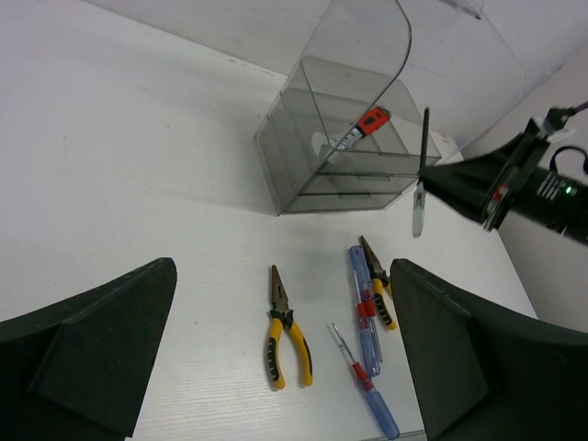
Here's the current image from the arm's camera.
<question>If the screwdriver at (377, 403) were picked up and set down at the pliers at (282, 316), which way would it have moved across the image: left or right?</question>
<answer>left</answer>
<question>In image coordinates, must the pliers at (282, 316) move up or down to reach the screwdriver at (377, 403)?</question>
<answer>down</answer>
